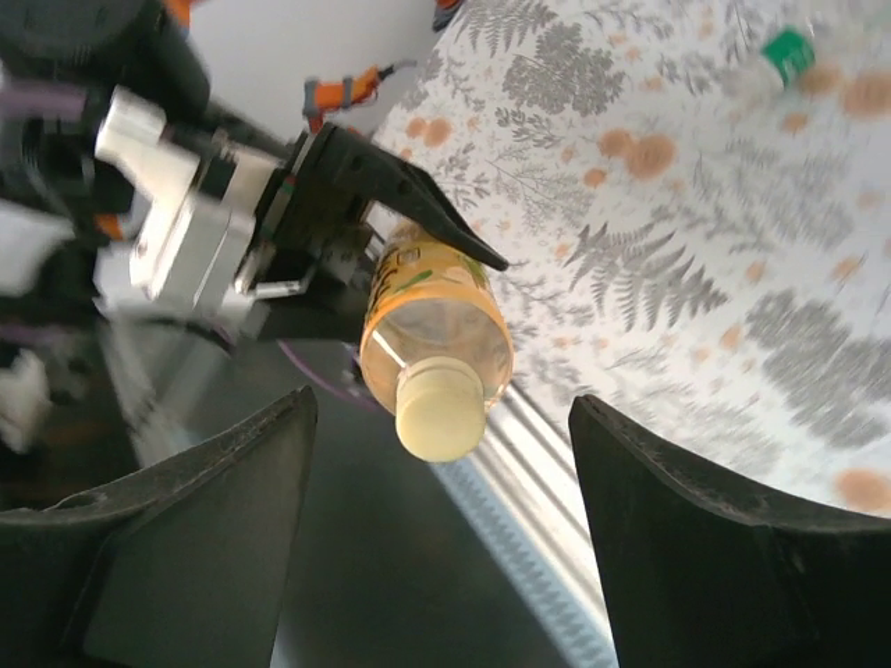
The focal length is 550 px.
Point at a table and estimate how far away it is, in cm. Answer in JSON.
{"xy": [668, 251], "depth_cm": 50.2}
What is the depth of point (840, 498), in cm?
39.4
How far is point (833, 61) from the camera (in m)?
0.453
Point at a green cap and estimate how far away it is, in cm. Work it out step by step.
Location: (788, 52)
Endpoints: (777, 34), (802, 72)
Span in pixels = sqrt((802 - 777)^2 + (72 - 34)^2) = 45 px
True span ≈ 3.7 cm
Depth = focal length * true span / span in pixels = 550 * 3.7 / 45 = 45.2 cm
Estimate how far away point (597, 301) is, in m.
0.532
